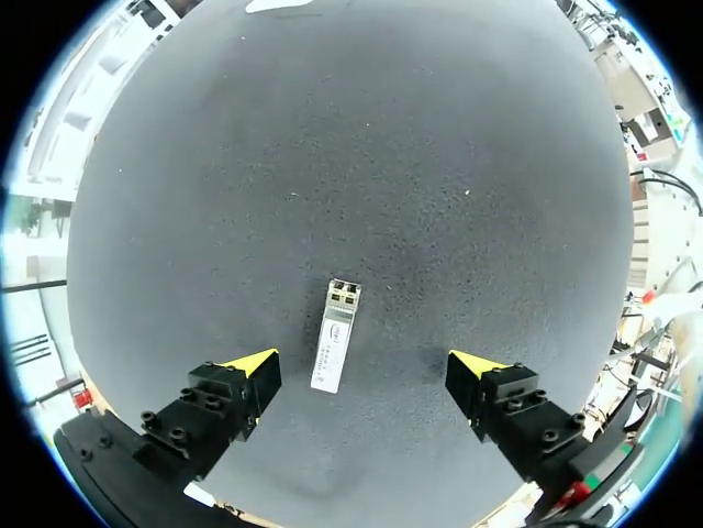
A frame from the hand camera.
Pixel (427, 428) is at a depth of 4.4 in.
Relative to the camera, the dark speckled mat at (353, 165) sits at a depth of 4.3 in.
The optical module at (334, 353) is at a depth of 4.1 in.
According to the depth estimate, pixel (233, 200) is 4.3 in from the camera.
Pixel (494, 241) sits 4.2 in from the camera.
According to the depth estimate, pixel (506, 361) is 4.3 in from the camera.
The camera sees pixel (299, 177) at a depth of 4.3 in.
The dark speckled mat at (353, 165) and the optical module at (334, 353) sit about 3.6 in from each other.
